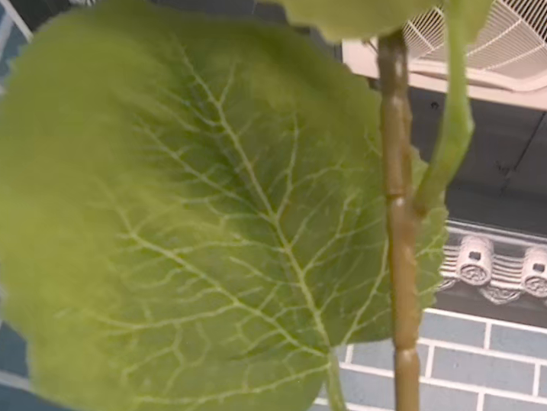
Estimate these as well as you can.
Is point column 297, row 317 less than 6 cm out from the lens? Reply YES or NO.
NO
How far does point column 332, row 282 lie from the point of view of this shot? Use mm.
95 mm
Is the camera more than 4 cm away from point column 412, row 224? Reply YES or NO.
YES
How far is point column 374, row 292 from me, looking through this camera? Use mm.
94 mm
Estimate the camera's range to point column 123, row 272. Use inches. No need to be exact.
4 in
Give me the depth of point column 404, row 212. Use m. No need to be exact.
0.08 m
